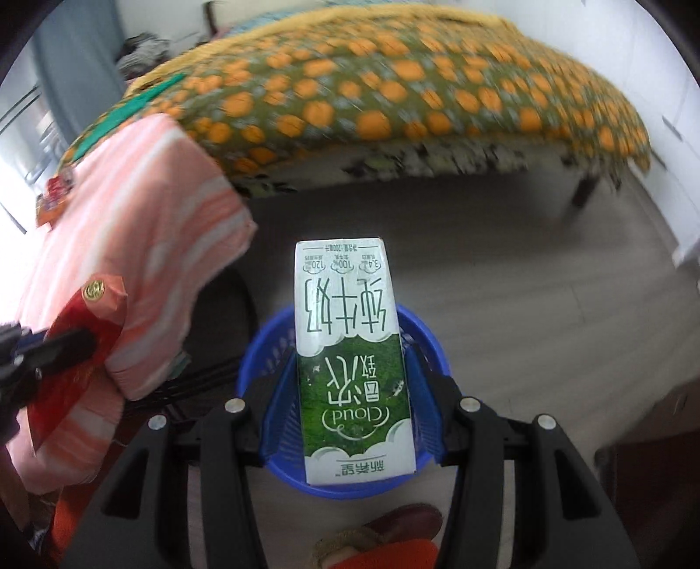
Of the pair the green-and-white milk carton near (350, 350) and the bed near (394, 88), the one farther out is the bed.
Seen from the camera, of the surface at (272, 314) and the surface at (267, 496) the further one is the surface at (272, 314).
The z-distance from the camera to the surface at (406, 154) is 0.51 m.
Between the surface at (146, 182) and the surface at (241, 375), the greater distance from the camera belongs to the surface at (241, 375).
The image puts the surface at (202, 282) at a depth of 0.40 m.
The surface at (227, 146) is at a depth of 0.38 m.
